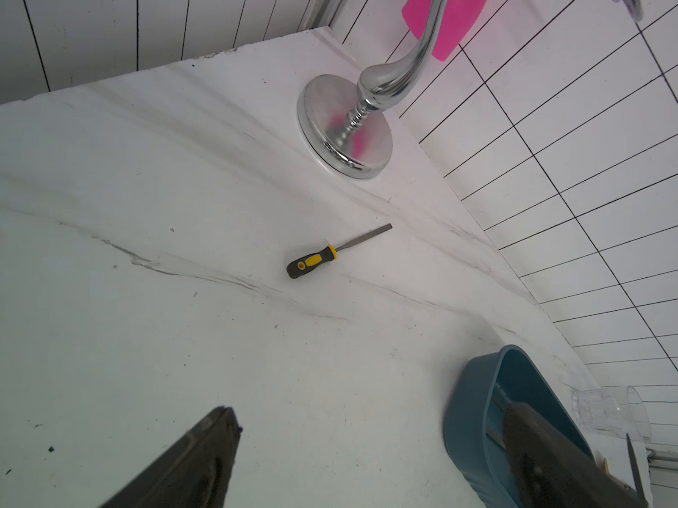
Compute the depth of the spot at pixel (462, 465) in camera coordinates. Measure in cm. 31 cm
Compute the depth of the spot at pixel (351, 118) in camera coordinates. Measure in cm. 39 cm
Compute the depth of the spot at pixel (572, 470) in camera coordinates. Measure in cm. 6 cm
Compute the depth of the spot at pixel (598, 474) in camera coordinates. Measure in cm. 6 cm
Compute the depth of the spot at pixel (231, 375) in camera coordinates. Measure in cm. 24 cm
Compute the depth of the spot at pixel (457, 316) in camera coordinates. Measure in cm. 43 cm
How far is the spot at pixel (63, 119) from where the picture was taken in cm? 24 cm
